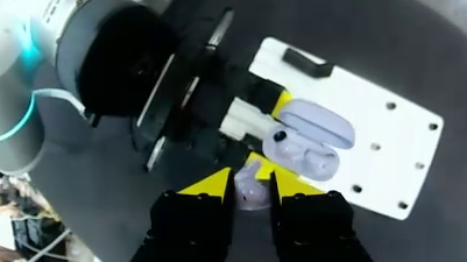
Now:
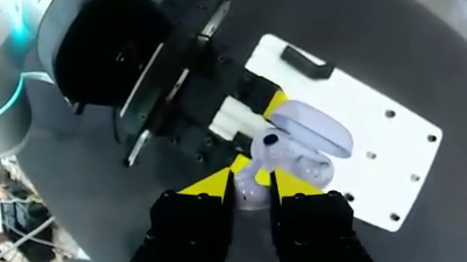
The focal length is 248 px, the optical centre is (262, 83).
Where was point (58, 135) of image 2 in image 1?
[71, 149]
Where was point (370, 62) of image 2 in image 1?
[368, 57]
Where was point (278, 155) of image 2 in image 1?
[287, 150]
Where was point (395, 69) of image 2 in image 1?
[392, 62]
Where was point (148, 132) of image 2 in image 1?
[164, 138]
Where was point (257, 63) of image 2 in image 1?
[261, 66]
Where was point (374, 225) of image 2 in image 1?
[383, 214]
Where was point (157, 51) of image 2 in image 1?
[169, 62]
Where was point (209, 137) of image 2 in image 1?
[222, 139]
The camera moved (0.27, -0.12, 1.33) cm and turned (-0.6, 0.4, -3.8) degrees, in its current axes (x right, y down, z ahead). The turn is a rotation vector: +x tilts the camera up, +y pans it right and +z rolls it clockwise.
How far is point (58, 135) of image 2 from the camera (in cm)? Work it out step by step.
Match in image 1: (71, 149)
Lens distortion: too large to triangulate
Estimated depth ≈ 31.4 cm
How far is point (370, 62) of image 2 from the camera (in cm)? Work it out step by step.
Match in image 1: (368, 57)
Lens distortion: too large to triangulate
Estimated depth ≈ 31.1 cm
